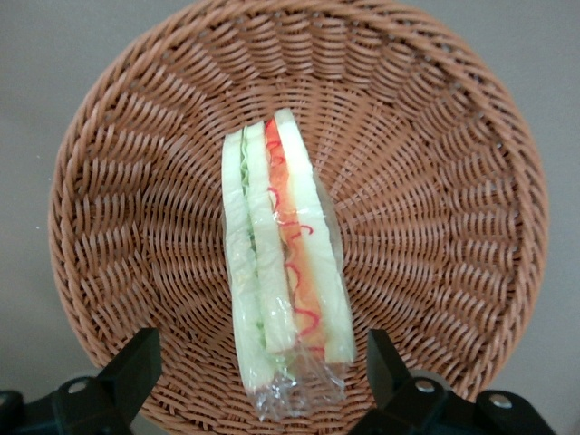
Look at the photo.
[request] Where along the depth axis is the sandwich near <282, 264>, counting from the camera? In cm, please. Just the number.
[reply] 15.6
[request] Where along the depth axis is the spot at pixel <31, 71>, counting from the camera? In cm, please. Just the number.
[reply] 24.5
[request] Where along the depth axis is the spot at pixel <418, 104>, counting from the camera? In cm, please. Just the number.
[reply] 21.8
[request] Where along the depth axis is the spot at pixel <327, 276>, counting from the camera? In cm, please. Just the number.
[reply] 15.3
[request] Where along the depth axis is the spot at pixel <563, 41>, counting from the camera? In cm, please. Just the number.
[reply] 23.6
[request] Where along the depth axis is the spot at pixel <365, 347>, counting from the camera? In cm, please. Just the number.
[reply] 26.0
